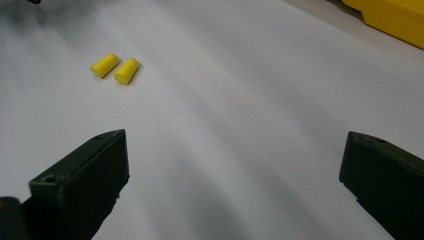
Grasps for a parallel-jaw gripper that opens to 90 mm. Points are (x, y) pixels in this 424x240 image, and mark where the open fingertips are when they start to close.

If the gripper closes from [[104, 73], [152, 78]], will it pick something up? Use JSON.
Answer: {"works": false, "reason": "blocked"}

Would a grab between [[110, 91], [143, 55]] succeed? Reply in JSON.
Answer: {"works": true}

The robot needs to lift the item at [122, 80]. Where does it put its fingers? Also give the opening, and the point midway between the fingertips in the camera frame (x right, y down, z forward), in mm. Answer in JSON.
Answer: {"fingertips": [[104, 103], [150, 47]], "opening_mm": 70, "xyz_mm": [-71, -42, 189]}

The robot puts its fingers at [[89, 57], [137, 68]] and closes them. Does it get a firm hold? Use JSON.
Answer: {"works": false, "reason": "blocked"}

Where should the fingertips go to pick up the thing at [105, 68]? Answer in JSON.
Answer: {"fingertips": [[81, 87], [131, 49]]}

